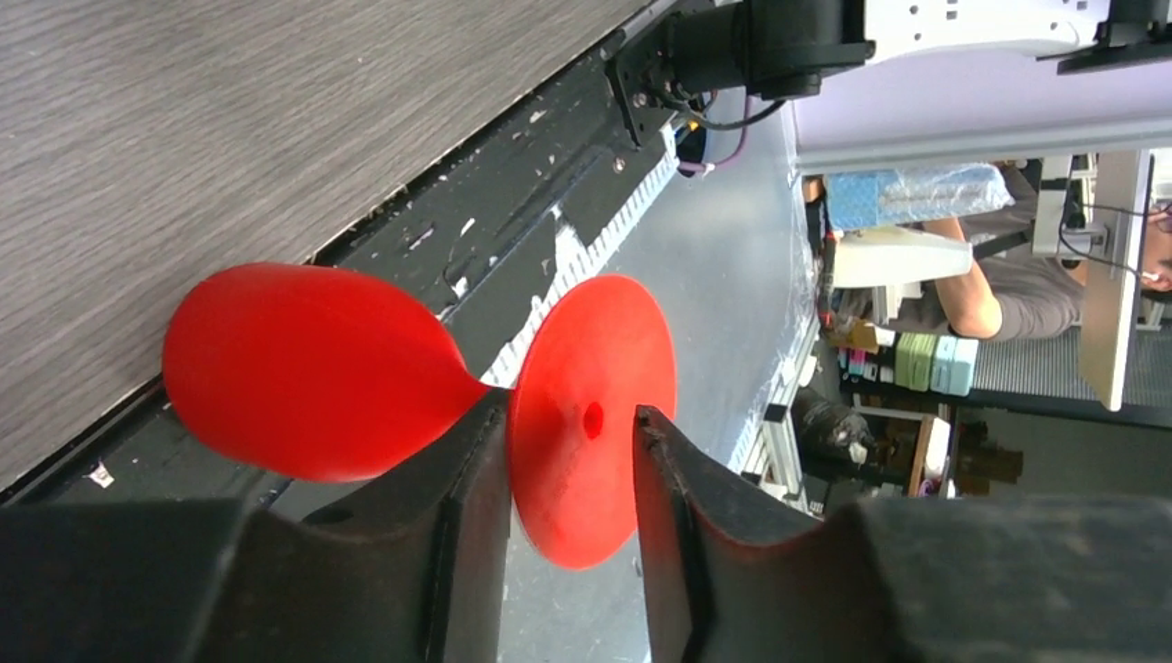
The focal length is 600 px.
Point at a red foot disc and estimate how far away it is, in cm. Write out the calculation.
Location: (600, 359)
Edge pixels: (542, 554), (634, 282)
Size in the image = sqrt((634 - 542)**2 + (554 - 282)**2) = 287 px
True size ~ 7.1 cm
Depth = focal length * true size / size in the image = 600 * 7.1 / 287 = 14.8 cm
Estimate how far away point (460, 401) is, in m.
0.176
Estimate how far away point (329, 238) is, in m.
0.265
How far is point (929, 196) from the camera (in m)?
0.809
